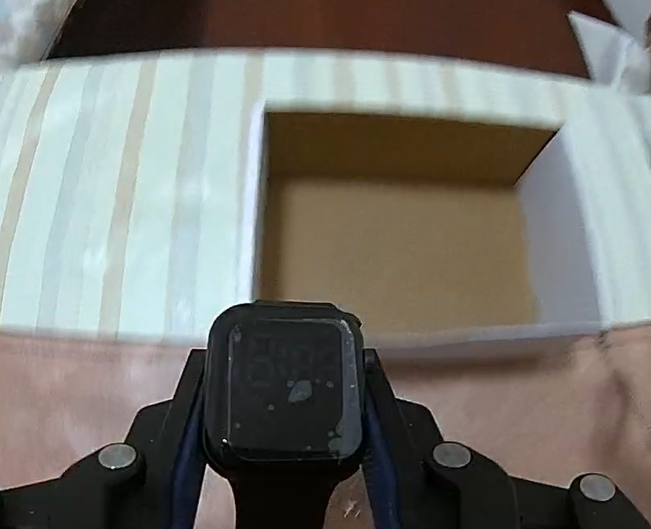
Q1. What is the distance between the point at 99,287 and the point at 500,11, measured point to point in centimeters?
A1. 112.4

Q2. Tell me the distance from the camera to the point at 147,270. (Unit: centimeters)
A2. 27.8

Q3. Camera distance of the point at 500,11 in centimeters?
A3. 102.3

Q4. depth of the point at 64,301
(Unit: centimeters)
A4. 26.5

Q5. Estimate how far the point at 639,389 lies from the point at 461,405 in the physical scene. (Unit: centimeters)
A5. 13.5

